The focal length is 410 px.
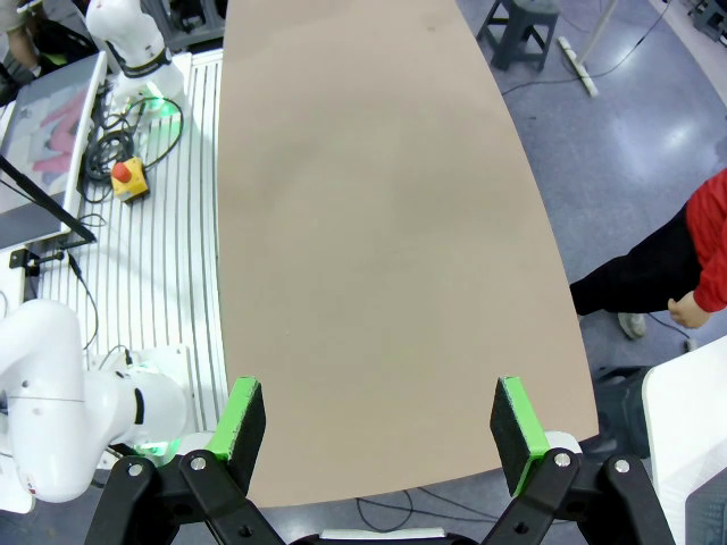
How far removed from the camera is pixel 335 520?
1341mm

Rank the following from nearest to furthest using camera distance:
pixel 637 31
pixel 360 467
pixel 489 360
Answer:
1. pixel 360 467
2. pixel 489 360
3. pixel 637 31

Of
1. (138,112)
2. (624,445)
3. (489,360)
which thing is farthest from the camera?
(624,445)

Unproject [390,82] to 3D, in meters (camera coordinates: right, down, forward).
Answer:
(0.052, -0.424, 0.794)

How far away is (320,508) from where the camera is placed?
135.3 centimetres

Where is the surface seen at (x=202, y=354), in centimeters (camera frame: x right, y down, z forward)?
(-32.0, 14.1, 75.6)

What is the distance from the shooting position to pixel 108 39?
654mm

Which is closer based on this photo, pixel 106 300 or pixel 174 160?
pixel 106 300

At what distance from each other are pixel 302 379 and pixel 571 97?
2.208 m

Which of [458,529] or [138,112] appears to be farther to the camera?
[458,529]

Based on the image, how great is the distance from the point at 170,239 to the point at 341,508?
1118mm

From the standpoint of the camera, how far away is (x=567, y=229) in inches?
67.30

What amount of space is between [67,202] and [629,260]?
1557mm

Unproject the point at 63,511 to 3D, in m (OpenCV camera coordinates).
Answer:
(-1.268, 0.957, 1.177)

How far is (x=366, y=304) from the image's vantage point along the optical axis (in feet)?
2.151

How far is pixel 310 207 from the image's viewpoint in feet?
2.303

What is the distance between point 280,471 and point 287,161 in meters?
0.535

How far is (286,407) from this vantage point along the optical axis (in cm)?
60.4

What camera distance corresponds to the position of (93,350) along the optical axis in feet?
2.446

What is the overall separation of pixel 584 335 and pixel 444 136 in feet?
4.063

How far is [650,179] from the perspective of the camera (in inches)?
71.92

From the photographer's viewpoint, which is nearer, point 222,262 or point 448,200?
point 222,262

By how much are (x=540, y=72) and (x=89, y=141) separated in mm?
2247
